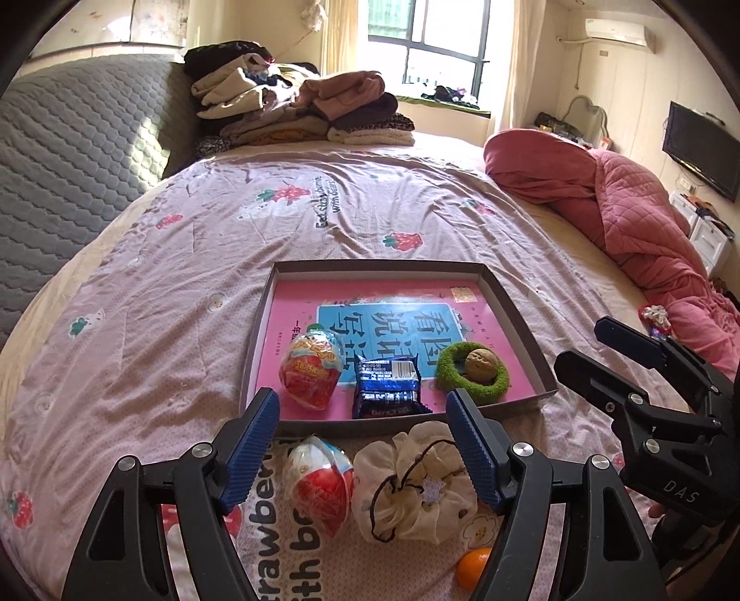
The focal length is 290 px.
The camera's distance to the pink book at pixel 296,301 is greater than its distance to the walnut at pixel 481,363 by 9.2 cm.
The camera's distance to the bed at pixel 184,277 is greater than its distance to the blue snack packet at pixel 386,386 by 12.4 cm.
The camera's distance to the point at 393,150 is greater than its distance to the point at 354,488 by 83.2 cm.
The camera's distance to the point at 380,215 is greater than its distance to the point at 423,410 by 30.3 cm.
